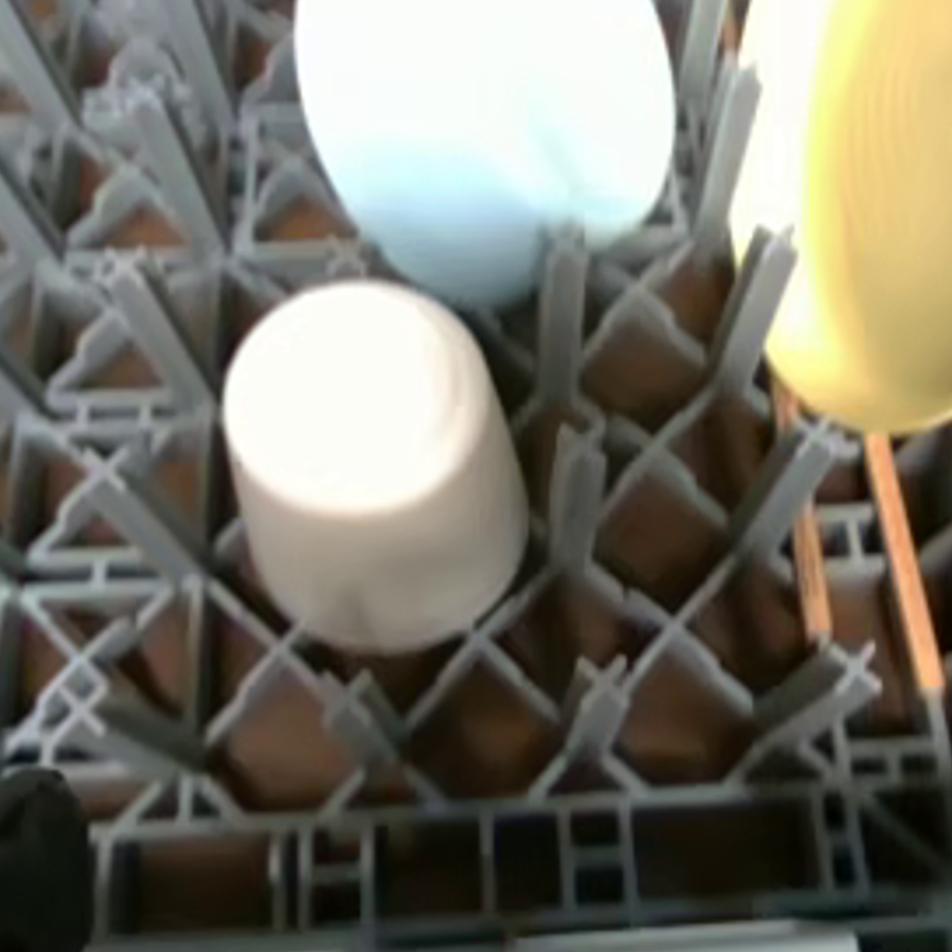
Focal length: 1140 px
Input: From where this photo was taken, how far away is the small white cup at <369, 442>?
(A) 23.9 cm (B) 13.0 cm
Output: A
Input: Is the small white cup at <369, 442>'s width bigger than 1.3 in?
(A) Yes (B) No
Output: A
